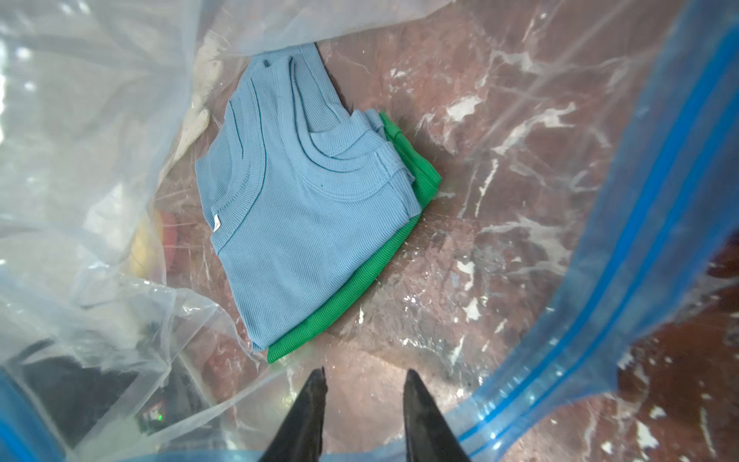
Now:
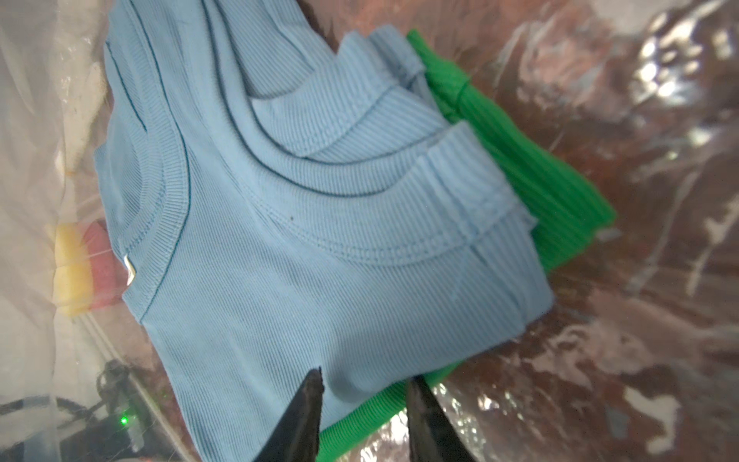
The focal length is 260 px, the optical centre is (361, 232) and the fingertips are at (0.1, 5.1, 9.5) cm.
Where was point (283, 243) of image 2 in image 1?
[313, 202]
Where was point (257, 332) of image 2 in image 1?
[291, 253]
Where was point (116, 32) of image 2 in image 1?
[239, 97]
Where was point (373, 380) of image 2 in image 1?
[347, 266]
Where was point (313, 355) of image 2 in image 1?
[322, 260]
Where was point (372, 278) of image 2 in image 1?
[354, 209]
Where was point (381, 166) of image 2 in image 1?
[362, 158]
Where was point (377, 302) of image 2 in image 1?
[355, 221]
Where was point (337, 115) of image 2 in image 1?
[348, 139]
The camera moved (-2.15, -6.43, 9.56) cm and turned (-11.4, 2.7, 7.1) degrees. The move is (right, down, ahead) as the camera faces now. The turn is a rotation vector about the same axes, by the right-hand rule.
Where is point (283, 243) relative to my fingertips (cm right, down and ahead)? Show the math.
Match in image 1: (313, 202)
Lens distortion: small
Corrected for the turn = (313, 202) rotated by (11.4, -2.7, -7.1) degrees = (291, 155)
Disparity in y = 155 - 243 = -88 px
Pixels from centre = 155 - 232 = -77 px
Depth = (focal length * move down - pixels from centre * move ahead) / disparity = (260 * (-6.43) - (-77) * 9.56) / (-88) = (-1671.8 - (-736.12)) / (-88) = -935.68 / (-88) = 10.6 cm
Right of the camera = (x - centre x) * depth / focal length = (283 - 361) * 10.6 / 260 = -3.2 cm
Down from the camera = (y - centre y) * depth / focal length = (243 - 232) * 10.6 / 260 = 0.4 cm
Offset = (right, down, depth) - fingertips = (-3.2, 0.4, 10.6) - (0.1, 5.1, 9.5) = (-3.3, -4.7, 1.1) cm
If I closed now, would that point be between the fingertips? no
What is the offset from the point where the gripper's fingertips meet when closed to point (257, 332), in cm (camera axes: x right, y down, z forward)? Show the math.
Match in image 1: (291, 253)
Lens distortion: small
Corrected for the turn = (291, 253) rotated by (11.4, -2.7, -7.1) degrees = (278, 211)
Disparity in y = 211 - 332 = -121 px
Pixels from centre = 211 - 232 = -21 px
Depth = (focal length * move down - pixels from centre * move ahead) / disparity = (260 * (-6.43) - (-21) * 9.56) / (-121) = (-1671.8 - (-200.76)) / (-121) = -1471.04 / (-121) = 12.2 cm
Right of the camera: about -4.8 cm
Down from the camera: about 4.3 cm
Offset = (right, down, depth) - fingertips = (-4.8, 4.3, 12.2) - (0.1, 5.1, 9.5) = (-4.9, -0.8, 2.7) cm
If I closed now, would that point be between the fingertips? no
